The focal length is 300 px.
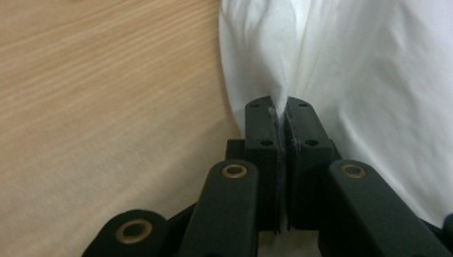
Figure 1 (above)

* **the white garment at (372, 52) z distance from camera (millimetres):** 124
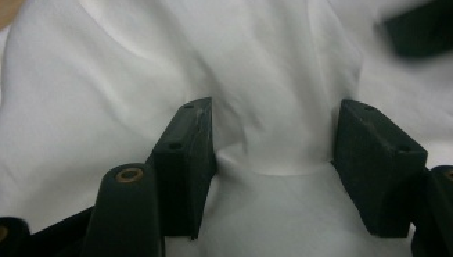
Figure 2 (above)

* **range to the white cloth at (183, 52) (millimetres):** 121
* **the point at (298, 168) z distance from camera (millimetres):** 114
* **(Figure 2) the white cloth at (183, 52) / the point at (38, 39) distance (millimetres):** 63
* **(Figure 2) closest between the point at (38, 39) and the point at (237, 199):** point at (237, 199)
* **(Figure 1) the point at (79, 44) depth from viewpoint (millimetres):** 135
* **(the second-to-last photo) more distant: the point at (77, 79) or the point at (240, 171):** point at (77, 79)
